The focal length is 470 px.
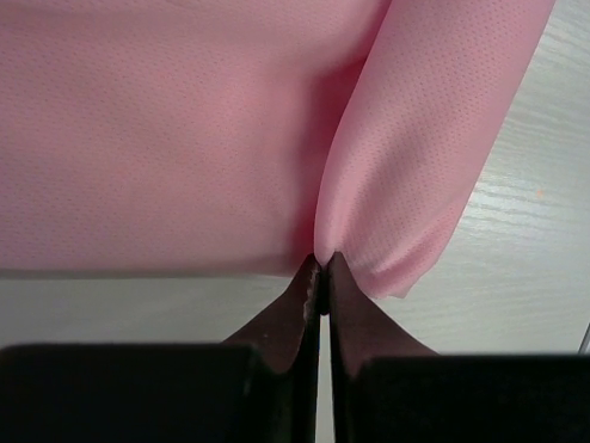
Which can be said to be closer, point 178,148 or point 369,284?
point 178,148

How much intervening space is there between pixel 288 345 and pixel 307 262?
0.059 m

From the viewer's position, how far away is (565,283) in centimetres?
23.6

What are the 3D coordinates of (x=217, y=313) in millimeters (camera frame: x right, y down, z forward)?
(-25, 30, 157)

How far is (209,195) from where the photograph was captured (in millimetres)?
135

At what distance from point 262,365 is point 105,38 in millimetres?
99

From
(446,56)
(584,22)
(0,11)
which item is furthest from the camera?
(584,22)

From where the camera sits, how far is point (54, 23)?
0.349ft

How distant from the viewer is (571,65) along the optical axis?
0.183 m

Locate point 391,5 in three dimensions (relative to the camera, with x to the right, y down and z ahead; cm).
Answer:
(2.7, -6.1, 12.9)

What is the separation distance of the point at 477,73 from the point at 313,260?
0.234 ft

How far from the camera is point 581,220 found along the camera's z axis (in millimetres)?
222

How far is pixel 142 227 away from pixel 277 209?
0.128ft

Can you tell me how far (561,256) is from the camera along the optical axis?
22.6cm

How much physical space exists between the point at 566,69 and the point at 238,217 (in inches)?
5.85

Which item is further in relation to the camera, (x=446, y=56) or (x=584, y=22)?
(x=584, y=22)

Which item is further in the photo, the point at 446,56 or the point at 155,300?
the point at 155,300

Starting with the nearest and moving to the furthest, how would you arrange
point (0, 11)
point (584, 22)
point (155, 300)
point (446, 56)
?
point (0, 11) → point (446, 56) → point (155, 300) → point (584, 22)

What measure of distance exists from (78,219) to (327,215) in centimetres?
6.7

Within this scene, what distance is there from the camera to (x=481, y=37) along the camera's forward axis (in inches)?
4.83

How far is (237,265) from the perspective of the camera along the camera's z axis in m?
0.150

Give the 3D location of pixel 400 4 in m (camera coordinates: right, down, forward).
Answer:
(0.029, -0.060, 0.125)

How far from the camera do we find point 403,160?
133mm
